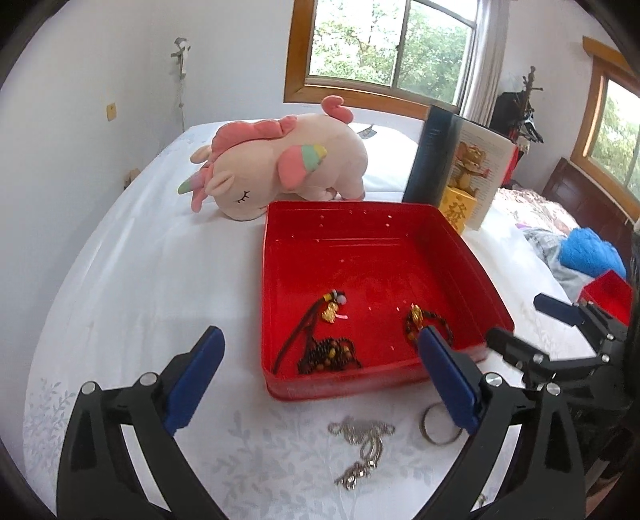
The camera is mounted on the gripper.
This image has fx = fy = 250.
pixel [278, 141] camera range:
0.330 meters.
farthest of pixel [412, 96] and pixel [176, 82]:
Pixel [412, 96].
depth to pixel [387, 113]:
1.615 meters.
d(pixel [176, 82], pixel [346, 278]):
1.666 meters.
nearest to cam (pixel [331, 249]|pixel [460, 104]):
Pixel [331, 249].
